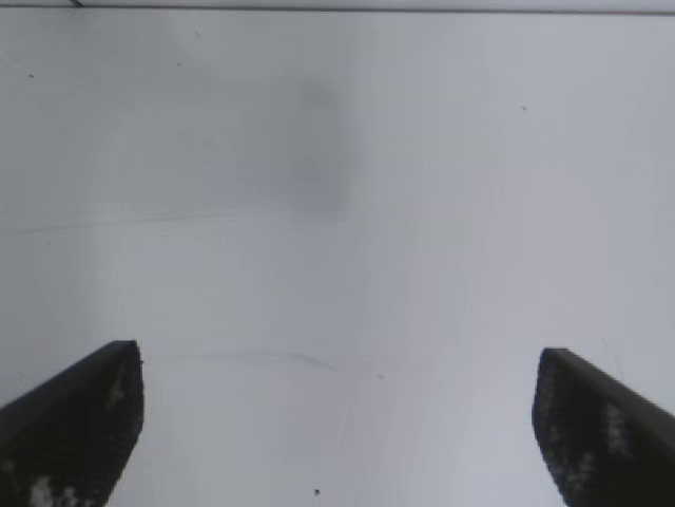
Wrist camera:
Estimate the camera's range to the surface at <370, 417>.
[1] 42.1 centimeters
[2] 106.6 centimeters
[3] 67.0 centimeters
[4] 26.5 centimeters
[4]
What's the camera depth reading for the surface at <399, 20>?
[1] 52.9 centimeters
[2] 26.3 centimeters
[2]
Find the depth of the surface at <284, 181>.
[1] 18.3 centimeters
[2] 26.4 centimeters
[2]
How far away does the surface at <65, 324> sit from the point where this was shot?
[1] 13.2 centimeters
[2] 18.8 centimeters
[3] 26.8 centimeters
[3]
